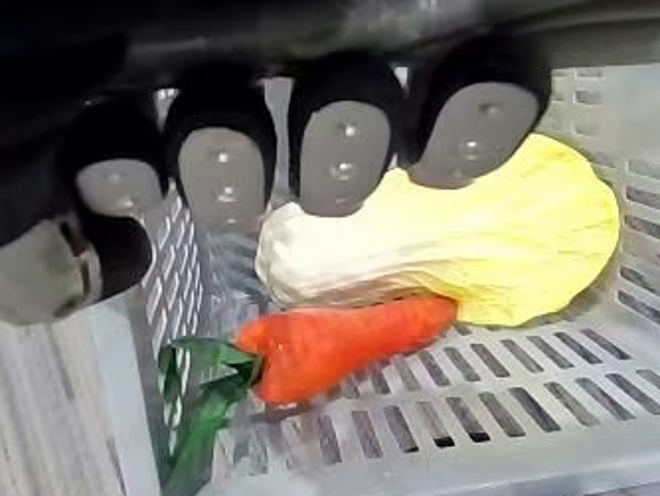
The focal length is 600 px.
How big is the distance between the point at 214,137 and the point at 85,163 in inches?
0.81

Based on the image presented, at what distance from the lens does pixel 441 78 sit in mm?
89

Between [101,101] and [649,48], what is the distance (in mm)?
79

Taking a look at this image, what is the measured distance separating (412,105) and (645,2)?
0.031 m

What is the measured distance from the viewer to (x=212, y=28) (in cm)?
8.0

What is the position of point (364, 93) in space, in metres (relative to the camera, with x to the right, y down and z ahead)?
(0.005, -0.021, 0.084)

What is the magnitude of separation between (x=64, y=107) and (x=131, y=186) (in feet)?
0.087

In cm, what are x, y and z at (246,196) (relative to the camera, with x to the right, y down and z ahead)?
(-1.3, -0.8, 9.5)

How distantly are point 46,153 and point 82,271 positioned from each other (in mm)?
31

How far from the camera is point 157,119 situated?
0.091m

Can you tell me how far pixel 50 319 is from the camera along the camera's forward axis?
0.099m

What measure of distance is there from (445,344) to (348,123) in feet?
0.958

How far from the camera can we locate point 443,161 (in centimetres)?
9.9

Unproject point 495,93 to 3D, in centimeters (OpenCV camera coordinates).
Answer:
(2.2, -2.1, 8.7)

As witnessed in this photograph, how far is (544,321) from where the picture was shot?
1.222 feet

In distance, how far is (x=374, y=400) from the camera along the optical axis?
326 millimetres

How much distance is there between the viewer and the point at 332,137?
0.088 metres

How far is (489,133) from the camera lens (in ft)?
0.307
